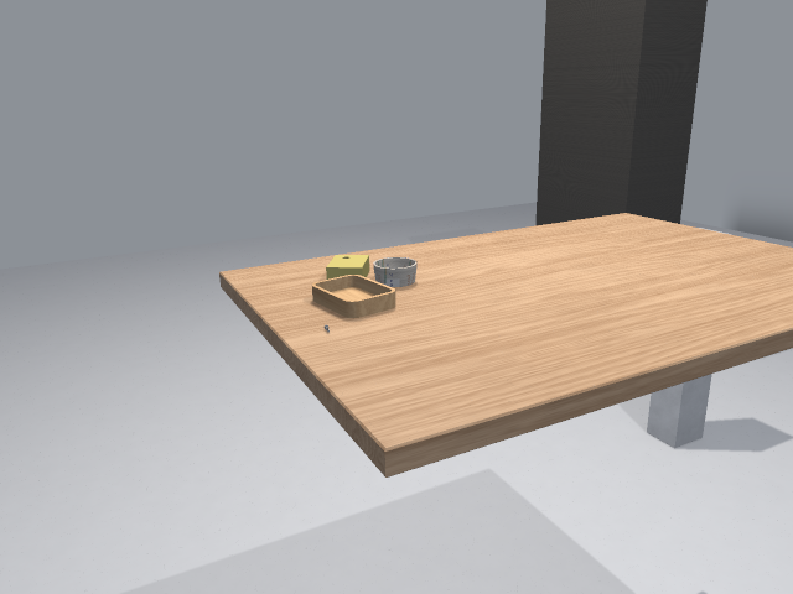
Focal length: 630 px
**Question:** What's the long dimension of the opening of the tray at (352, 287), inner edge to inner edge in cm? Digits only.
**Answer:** 10.4

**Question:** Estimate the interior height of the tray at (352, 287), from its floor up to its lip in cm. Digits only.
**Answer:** 1.9

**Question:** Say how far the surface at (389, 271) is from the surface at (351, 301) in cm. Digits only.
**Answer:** 14.1

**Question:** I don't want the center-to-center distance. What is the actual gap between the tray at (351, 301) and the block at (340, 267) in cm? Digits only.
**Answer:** 2.3

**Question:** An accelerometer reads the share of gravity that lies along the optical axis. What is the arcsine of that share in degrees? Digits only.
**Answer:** 18

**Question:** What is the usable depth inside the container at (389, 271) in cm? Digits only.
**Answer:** 2.7

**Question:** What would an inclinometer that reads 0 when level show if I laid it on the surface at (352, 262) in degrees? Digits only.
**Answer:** 2

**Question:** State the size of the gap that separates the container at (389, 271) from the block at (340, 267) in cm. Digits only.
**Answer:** 1.5

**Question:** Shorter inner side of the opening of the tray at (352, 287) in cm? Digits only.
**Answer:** 7.3

